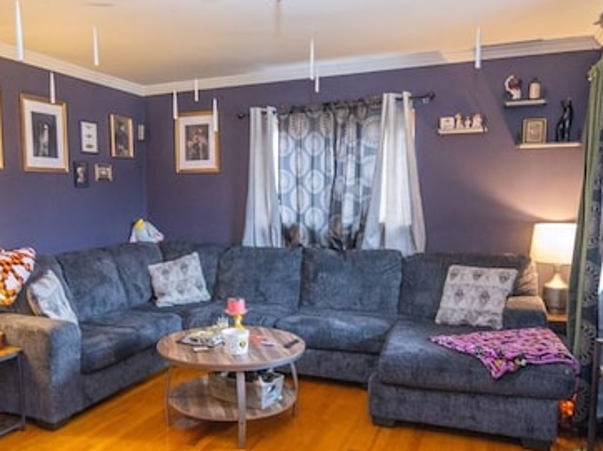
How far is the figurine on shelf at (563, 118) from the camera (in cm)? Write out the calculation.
Opposite edges: (567, 99), (561, 142)
Physical size ≈ 30.9 cm
Apparent size = √((567 - 561)² + (142 - 99)²) = 43 px
Focal length ≈ 550 px
Distance = focal length · physical size / apparent size = 550 · 30.9 / 43 = 395.2 cm
